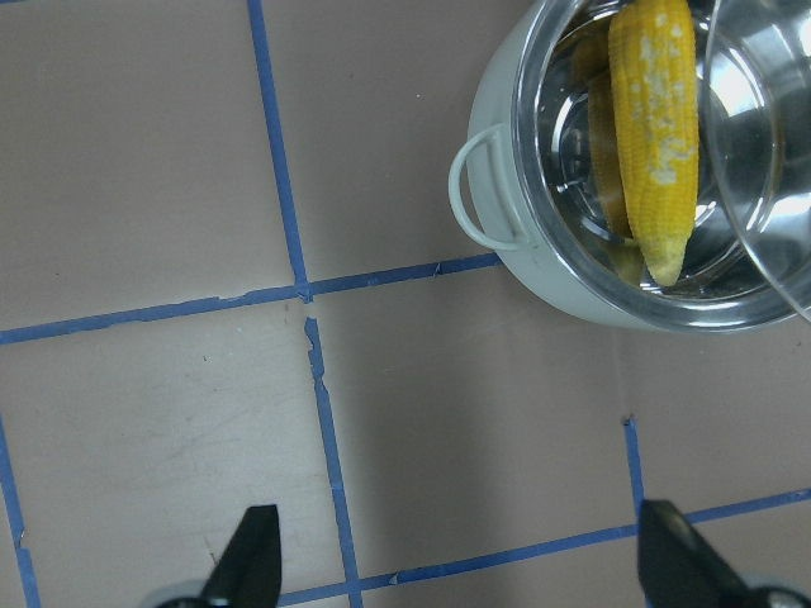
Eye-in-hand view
Q1. TCP to the corn at (651,38), side/vertical/depth components? Round it. Say it as you would aloud.
A1. thirteen centimetres to the right, twenty centimetres up, twenty-two centimetres forward

